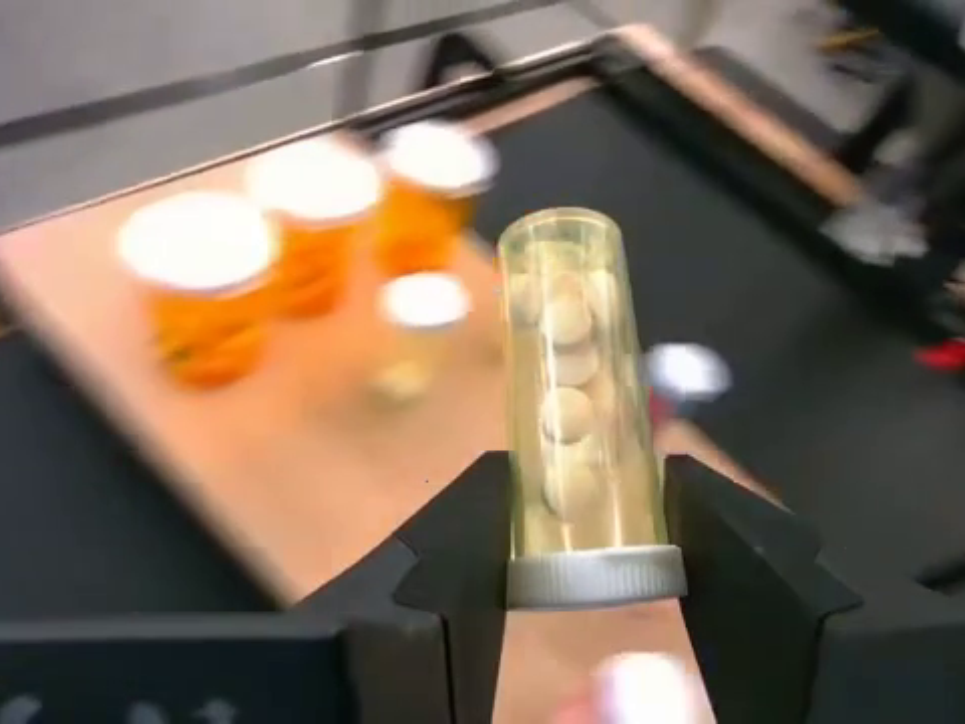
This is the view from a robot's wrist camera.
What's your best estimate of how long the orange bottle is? 76mm
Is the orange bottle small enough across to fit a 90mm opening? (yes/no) yes
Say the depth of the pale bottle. 94mm
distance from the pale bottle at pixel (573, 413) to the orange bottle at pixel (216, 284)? 175mm
